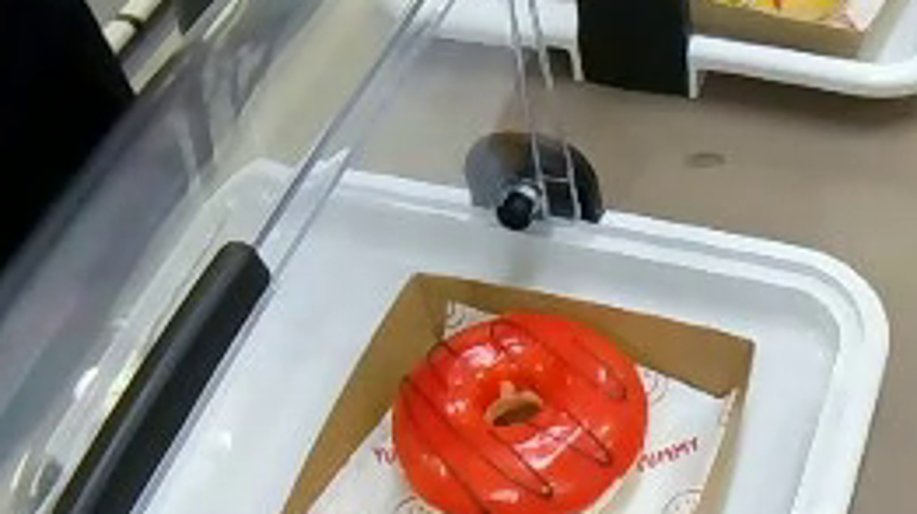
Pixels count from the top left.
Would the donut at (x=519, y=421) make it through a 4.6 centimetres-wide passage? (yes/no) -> No
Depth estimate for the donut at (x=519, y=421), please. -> Approx. 45.5 centimetres
